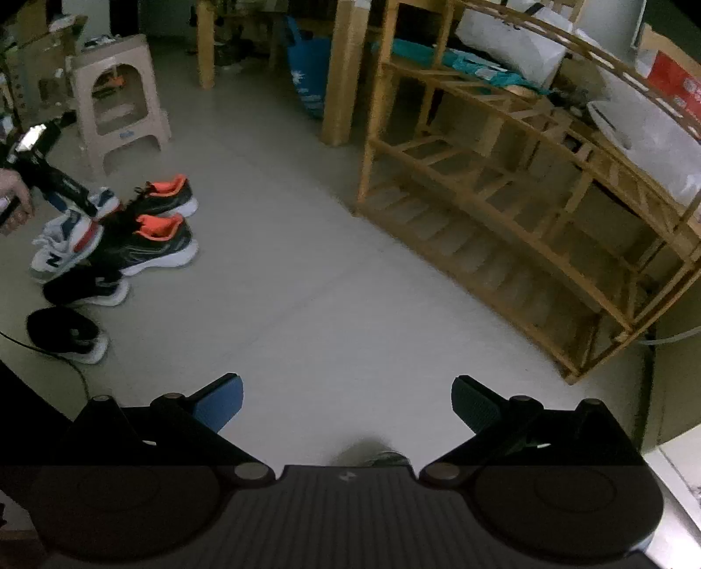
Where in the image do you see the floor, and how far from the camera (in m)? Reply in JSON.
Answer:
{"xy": [307, 307], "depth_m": 0.648}

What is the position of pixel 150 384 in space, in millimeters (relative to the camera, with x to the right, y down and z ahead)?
(-353, 152, 500)

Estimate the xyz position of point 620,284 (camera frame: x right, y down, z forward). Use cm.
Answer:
(59.6, -3.4, 52.5)

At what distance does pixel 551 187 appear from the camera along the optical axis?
1.033 m

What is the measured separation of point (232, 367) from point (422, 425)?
1.145ft

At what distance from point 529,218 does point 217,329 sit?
82.1 cm

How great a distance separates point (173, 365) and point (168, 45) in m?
3.993

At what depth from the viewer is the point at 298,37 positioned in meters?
0.919

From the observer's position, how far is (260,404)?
0.517 m

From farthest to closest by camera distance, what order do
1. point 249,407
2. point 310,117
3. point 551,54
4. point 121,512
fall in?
point 310,117, point 551,54, point 249,407, point 121,512

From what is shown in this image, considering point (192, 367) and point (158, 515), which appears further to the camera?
point (192, 367)

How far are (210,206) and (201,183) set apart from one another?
127 mm

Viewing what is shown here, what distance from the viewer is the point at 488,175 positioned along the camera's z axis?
738 millimetres

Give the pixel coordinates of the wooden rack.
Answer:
[504,210]

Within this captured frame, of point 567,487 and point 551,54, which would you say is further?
point 551,54

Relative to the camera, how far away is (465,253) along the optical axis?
775 millimetres

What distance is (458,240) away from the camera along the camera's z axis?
0.801m

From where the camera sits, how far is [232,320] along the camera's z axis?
23.88 inches

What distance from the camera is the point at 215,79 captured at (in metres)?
1.526
